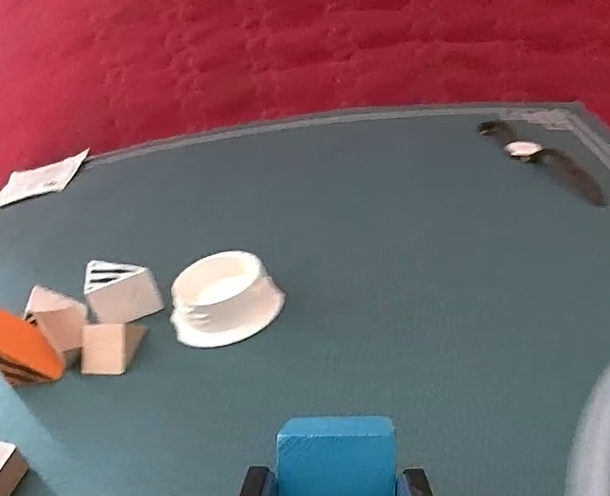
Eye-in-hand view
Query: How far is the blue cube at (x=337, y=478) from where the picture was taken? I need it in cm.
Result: ~11.1 cm
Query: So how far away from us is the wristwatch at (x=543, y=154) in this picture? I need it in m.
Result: ~0.399 m
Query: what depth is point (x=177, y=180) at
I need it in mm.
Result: ~497 mm
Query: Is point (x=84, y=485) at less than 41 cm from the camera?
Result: yes
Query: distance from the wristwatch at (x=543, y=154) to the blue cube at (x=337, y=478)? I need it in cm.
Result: ~37.5 cm
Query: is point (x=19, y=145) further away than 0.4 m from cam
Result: yes
